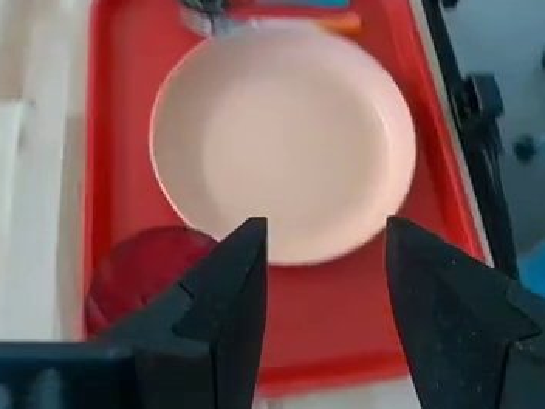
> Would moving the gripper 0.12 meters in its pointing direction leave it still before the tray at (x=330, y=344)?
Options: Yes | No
Yes
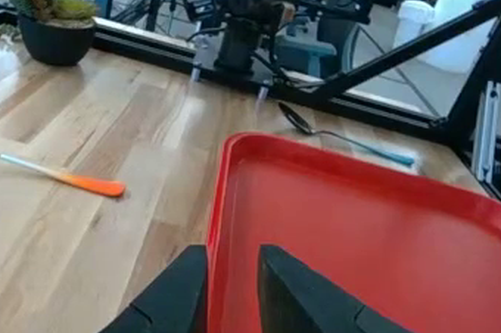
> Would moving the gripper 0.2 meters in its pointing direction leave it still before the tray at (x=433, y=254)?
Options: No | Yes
Yes
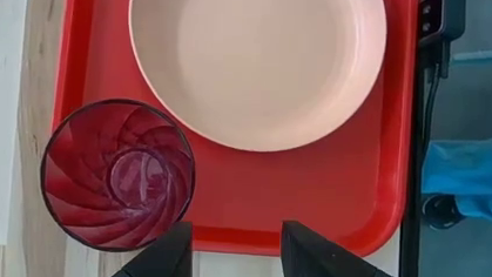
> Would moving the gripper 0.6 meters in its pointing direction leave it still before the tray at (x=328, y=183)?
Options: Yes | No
No
